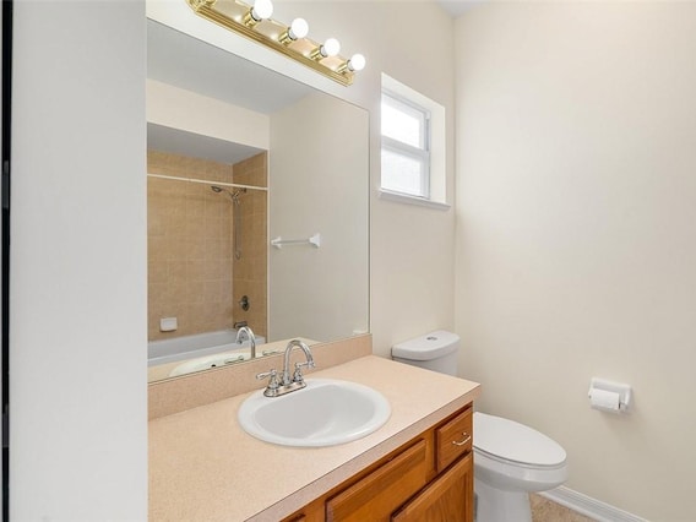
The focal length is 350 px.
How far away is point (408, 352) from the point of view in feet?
5.58

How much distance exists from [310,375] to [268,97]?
110 cm

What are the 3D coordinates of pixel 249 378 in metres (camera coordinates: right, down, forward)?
(-0.35, 0.42, 1.23)

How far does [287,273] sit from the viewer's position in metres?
1.41

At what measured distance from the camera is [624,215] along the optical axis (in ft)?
5.25

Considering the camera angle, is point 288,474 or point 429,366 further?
point 429,366

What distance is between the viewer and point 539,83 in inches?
72.9

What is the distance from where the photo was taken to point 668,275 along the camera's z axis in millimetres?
1500

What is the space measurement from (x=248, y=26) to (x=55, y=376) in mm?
1252

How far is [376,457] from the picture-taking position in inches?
34.1

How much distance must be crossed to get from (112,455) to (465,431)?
3.72 feet

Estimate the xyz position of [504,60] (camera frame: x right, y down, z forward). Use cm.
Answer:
(90, -115, 199)

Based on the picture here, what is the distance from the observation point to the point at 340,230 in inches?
62.9

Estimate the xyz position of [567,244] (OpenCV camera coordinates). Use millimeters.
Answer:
(1130, -84, 1763)

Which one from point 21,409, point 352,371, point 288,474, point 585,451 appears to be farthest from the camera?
point 585,451

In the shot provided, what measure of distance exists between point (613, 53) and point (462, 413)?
179cm

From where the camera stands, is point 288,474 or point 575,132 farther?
point 575,132

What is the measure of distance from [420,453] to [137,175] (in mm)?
1016

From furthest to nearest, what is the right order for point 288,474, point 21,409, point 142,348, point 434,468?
point 434,468 > point 288,474 > point 142,348 > point 21,409

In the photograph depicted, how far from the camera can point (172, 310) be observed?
112 cm

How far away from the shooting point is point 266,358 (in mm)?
1291

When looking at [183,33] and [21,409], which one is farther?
[183,33]

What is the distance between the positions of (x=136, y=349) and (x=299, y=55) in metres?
1.32
